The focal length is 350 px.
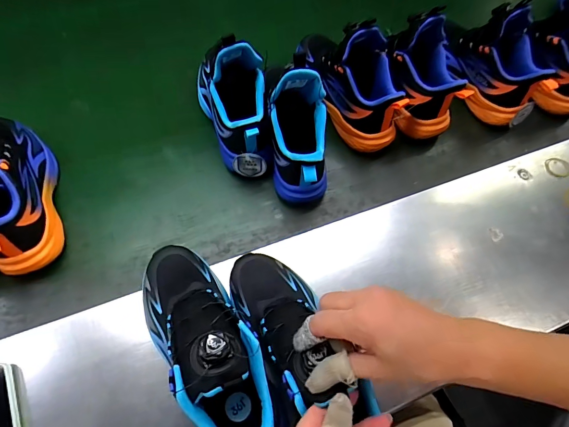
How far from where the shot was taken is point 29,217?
16.72 inches

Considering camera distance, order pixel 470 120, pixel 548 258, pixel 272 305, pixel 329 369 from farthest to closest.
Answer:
pixel 470 120 > pixel 548 258 > pixel 272 305 > pixel 329 369

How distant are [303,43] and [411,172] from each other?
294mm

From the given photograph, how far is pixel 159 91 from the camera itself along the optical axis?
0.600 metres

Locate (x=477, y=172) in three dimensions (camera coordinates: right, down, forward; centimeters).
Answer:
(30.8, -6.5, 55.5)

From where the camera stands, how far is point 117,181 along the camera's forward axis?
527 millimetres

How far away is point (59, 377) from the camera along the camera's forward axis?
15.69 inches

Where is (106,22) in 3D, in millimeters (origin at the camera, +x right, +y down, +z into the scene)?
(-341, -366, 669)

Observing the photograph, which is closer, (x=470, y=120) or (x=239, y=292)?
(x=239, y=292)

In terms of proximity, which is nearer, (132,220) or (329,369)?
(329,369)

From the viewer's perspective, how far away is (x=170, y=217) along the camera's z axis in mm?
511

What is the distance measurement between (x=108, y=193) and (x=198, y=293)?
252 millimetres

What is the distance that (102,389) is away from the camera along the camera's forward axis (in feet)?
1.296

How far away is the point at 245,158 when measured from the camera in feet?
1.623

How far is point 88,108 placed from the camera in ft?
1.910

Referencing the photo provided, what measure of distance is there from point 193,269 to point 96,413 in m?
0.190

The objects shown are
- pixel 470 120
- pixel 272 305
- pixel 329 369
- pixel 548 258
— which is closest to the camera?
pixel 329 369

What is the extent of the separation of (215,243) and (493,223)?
407mm

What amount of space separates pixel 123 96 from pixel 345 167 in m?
0.398

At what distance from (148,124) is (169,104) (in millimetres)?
50

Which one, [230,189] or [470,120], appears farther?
[470,120]

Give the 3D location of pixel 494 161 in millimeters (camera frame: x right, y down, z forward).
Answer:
(352, -86, 584)

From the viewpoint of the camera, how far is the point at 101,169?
0.531 metres
